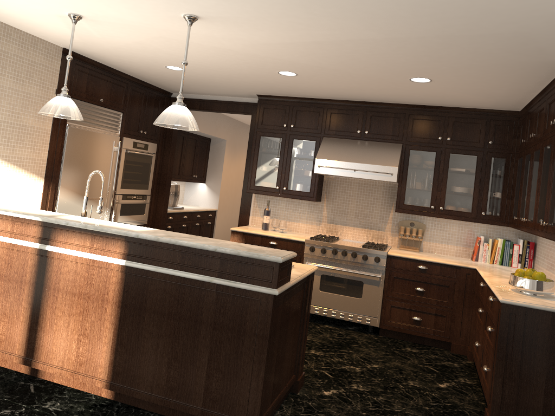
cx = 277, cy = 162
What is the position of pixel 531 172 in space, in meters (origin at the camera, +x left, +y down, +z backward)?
(-2.30, 0.09, -4.34)

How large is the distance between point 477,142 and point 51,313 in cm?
444

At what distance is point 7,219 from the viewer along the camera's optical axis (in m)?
3.34

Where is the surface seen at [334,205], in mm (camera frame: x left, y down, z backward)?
(-716, 536, -5993)

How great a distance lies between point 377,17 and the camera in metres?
2.92

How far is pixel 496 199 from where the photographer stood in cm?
518

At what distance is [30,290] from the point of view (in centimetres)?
324

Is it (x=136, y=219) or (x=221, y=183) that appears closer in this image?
(x=136, y=219)

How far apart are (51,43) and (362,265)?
12.8 ft

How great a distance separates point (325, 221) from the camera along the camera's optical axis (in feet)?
19.7

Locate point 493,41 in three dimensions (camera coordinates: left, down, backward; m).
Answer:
(-1.41, -0.79, -3.11)

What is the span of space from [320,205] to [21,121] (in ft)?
11.3

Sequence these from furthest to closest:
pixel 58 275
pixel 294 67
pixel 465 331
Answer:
pixel 465 331, pixel 294 67, pixel 58 275

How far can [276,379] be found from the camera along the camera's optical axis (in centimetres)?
301

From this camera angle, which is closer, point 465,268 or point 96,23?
point 96,23

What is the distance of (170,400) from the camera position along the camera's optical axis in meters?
2.87

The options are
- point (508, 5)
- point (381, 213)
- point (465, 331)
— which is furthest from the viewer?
point (381, 213)

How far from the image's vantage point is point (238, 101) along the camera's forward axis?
6491 mm

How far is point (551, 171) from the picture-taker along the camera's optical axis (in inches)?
143

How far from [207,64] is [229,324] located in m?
2.77

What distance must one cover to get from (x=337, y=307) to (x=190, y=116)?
3049mm

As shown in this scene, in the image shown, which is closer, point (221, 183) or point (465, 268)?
point (465, 268)

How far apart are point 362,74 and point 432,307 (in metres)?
2.55
